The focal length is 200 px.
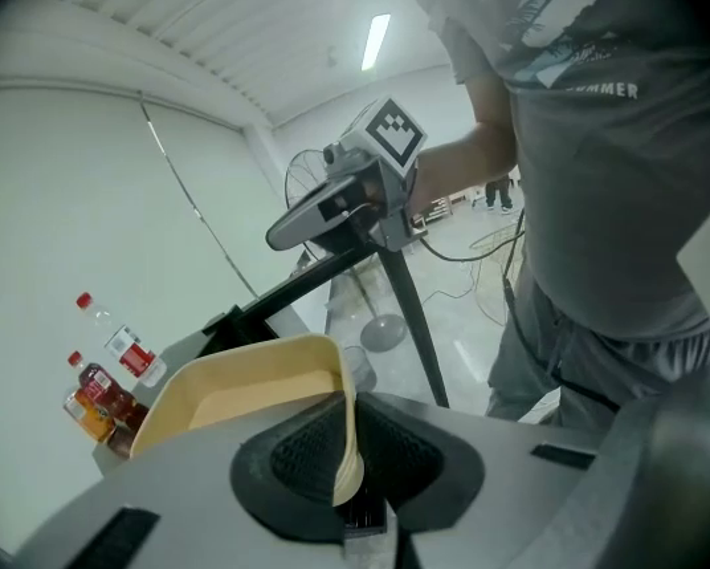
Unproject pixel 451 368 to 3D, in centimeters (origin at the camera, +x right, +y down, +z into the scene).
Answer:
(58.6, 50.6, 109.0)

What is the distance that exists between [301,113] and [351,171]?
3.644 m

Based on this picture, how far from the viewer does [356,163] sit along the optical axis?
177 mm

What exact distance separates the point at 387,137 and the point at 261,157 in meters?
2.798

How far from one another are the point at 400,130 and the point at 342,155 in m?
0.065

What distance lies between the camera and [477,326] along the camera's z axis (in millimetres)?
1239

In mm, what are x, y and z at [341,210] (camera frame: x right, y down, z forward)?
(-13, -70, 183)

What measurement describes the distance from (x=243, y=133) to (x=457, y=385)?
3371 mm

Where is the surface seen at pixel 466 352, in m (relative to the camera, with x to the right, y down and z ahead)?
(0.709, 0.423, 1.126)

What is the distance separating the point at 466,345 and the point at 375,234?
126.2 cm

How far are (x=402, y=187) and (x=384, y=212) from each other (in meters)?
0.032

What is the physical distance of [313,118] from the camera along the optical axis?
261.6cm

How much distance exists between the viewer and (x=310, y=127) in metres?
2.640

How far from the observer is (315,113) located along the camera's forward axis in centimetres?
259.9

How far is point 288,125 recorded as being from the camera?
8.646 ft

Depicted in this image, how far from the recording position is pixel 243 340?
35.8 cm

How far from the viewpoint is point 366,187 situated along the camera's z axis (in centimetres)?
18.4

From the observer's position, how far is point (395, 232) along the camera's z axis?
22.7cm
